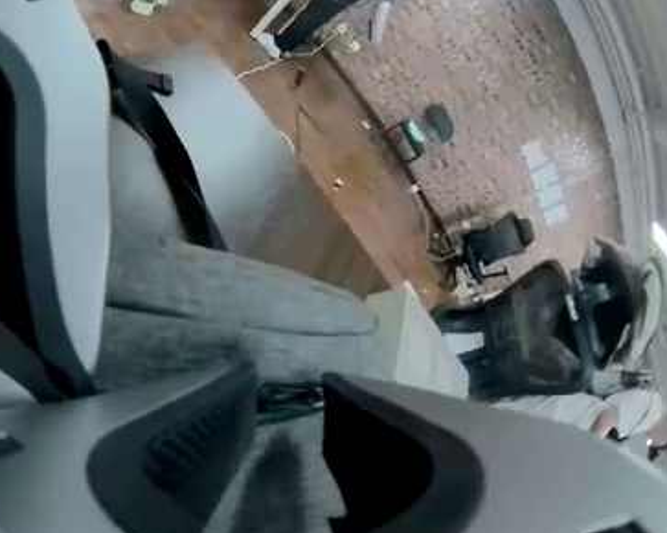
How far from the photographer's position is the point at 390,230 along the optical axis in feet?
8.321

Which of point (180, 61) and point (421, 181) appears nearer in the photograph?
point (180, 61)

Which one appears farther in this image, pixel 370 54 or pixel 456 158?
pixel 456 158

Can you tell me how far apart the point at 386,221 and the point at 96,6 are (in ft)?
8.618

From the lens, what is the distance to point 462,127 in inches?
106.39

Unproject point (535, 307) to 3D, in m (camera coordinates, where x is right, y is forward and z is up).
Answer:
(0.738, 0.930, -0.166)

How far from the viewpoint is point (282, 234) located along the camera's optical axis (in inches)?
11.81

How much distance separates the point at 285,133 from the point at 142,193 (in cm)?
174.7

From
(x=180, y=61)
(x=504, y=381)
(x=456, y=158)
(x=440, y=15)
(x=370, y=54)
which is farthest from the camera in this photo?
(x=456, y=158)

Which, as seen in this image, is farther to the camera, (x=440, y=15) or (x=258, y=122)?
(x=440, y=15)

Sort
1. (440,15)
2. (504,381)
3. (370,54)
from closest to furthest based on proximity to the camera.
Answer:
(504,381)
(440,15)
(370,54)

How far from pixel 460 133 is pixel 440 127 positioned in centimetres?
26.8

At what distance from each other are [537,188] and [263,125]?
3.599 metres

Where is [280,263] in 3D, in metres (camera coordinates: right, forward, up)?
(-0.055, 0.285, 0.002)

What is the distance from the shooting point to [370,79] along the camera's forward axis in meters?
2.631

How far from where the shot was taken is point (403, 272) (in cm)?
250.7

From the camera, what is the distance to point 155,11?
1.014 meters

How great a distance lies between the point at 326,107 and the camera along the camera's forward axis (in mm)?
2231

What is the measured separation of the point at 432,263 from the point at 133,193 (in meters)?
3.243

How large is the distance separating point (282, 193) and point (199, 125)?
0.402 feet

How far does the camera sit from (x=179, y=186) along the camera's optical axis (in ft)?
0.679

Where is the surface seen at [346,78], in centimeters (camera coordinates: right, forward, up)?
(19.9, 266.6, 207.5)

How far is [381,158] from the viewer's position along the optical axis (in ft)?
9.260
